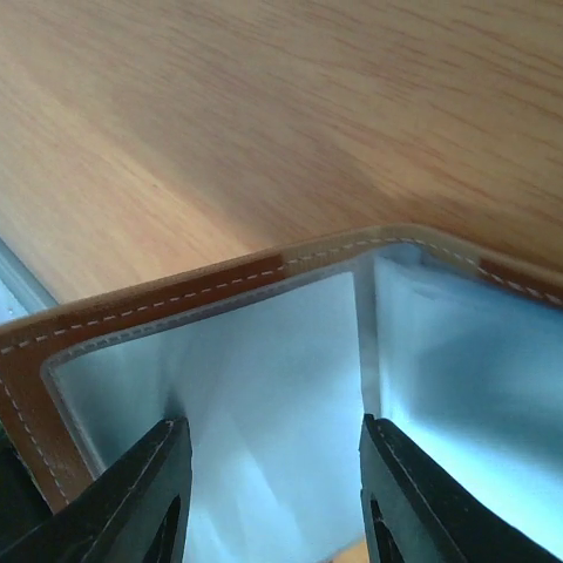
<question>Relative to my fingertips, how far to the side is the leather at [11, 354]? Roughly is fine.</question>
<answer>Left 45 mm.</answer>
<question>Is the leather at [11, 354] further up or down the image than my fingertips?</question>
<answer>Up.</answer>
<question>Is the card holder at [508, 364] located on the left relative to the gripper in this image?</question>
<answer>No.</answer>
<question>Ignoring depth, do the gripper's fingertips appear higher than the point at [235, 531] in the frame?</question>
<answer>Yes.</answer>
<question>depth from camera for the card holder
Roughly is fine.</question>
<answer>87 mm.</answer>
